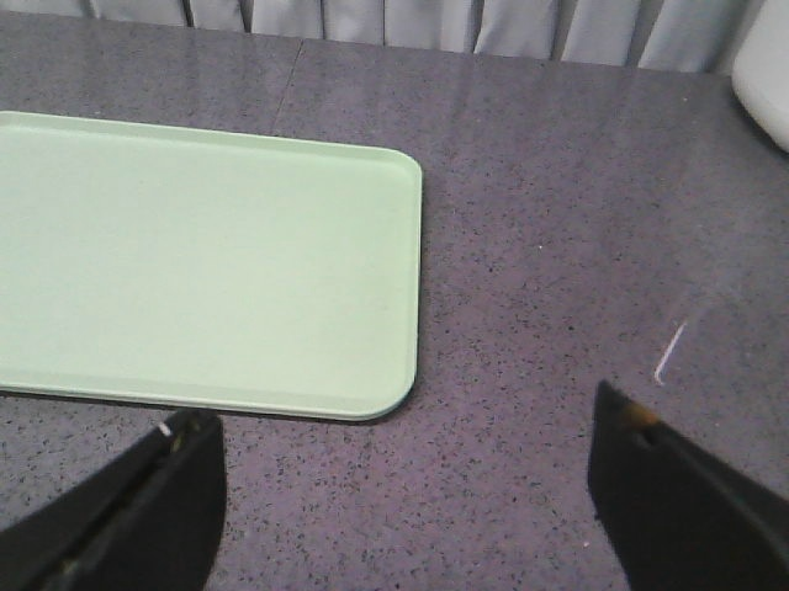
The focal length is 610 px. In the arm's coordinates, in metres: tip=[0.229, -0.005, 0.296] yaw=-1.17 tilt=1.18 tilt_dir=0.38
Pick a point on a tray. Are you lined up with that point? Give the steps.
Tray: at (188, 267)
Where the gripper would land if it went straight down: below the picture
Offset right in the picture ≈ -0.132 m
Offset up in the picture ≈ 0.239 m
Picture right, in the arm's axes = (cos(yaw), sin(yaw)) = (cos(-1.17), sin(-1.17)) = (0.390, -0.921)
Picture up, in the arm's axes = (-sin(yaw), cos(yaw)) = (0.921, 0.390)
Move = offset right × picture right + offset up × picture up = -0.132 × (0.390, -0.921) + 0.239 × (0.921, 0.390) = (0.169, 0.215) m
Goal = tip + move = (0.229, -0.005) + (0.169, 0.215) = (0.398, 0.210) m
Distance to move = √(0.169² + 0.215²) = 0.273 m
Lined up (within 0.02 m)? 0.273 ≥ 0.02, so no
